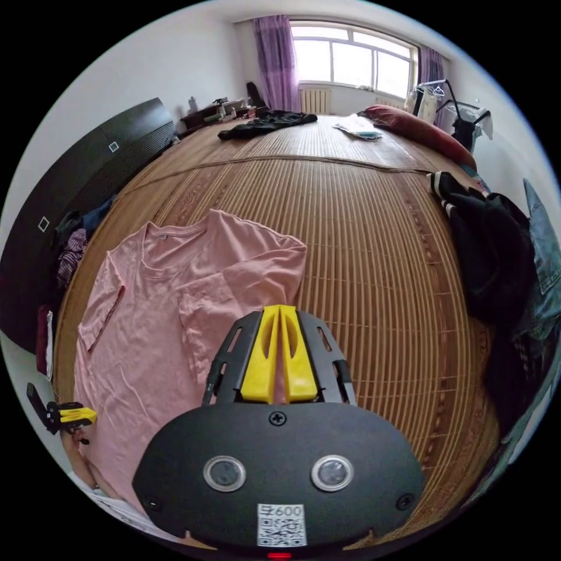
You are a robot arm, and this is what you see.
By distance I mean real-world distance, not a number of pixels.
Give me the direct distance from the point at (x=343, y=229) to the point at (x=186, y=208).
around 61.8 cm

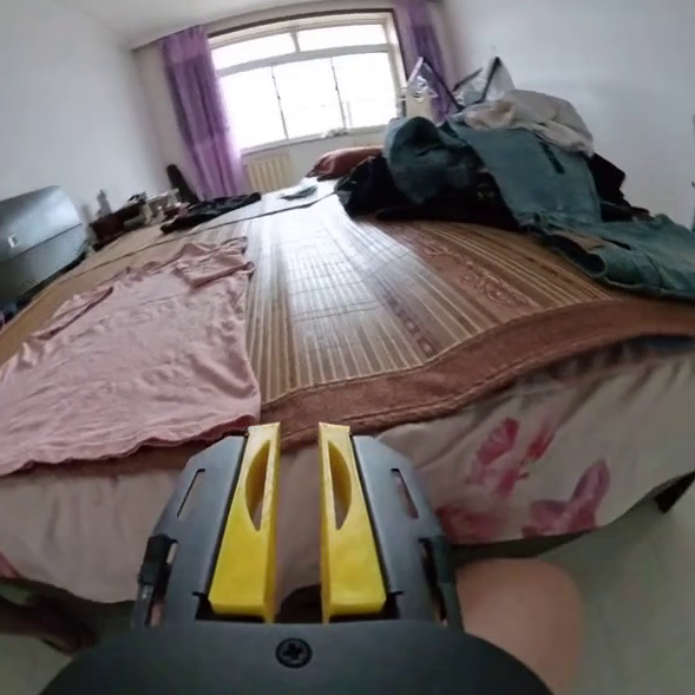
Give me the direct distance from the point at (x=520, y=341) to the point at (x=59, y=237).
around 441.4 cm

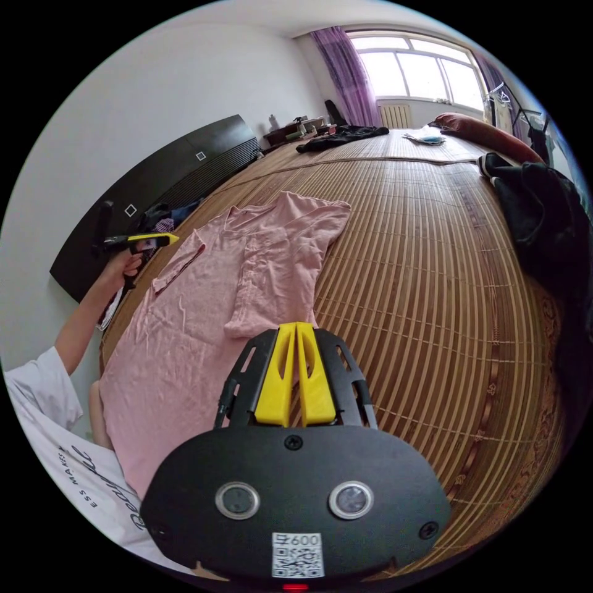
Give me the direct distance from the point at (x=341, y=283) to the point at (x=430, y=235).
around 28.1 cm

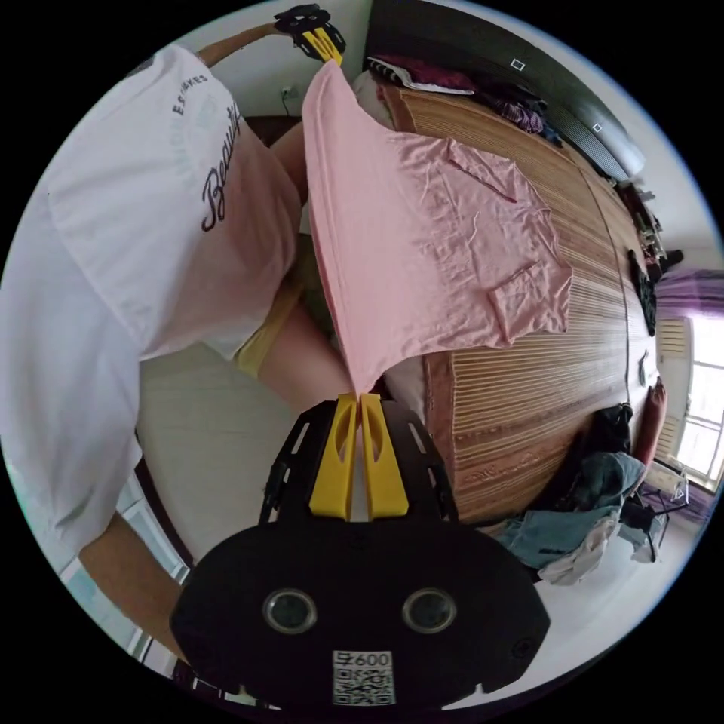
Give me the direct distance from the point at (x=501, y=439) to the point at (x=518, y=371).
around 19.4 cm

